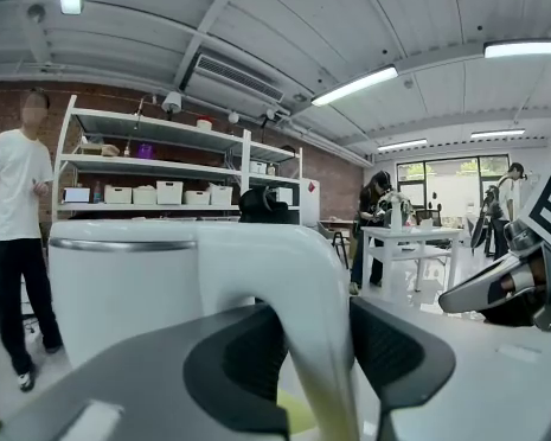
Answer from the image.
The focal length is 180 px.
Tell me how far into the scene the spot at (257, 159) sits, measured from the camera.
9.2 ft
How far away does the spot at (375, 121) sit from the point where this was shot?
9.4 ft
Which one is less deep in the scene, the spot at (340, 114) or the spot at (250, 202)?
the spot at (250, 202)
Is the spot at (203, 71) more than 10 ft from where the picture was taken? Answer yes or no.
no
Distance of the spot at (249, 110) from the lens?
8.4 ft
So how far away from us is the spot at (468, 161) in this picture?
8.8 ft
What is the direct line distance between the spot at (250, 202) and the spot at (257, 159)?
6.2 ft
